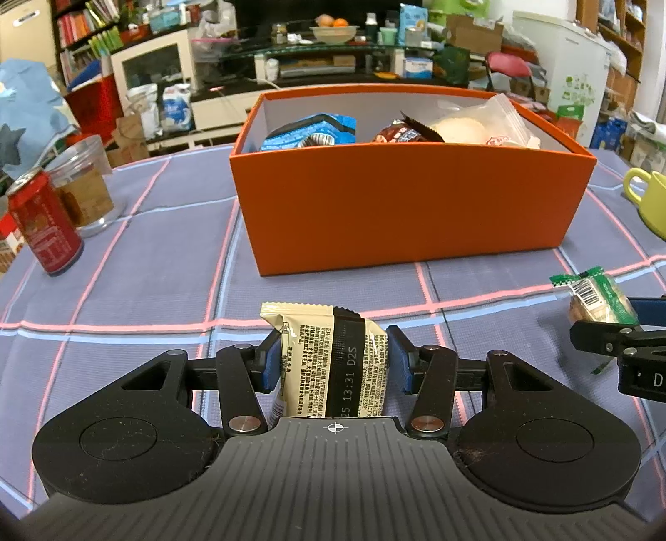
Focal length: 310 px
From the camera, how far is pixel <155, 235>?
Approximately 282 millimeters.

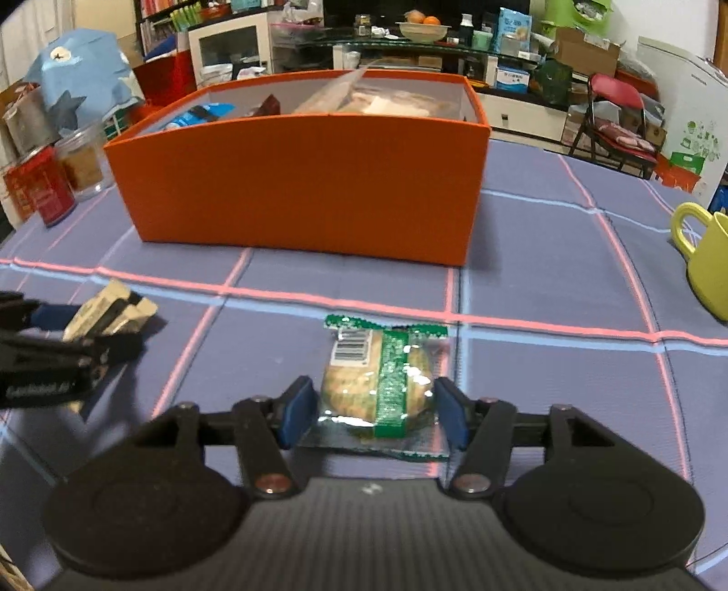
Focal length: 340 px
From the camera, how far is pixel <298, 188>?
Approximately 198 millimeters.

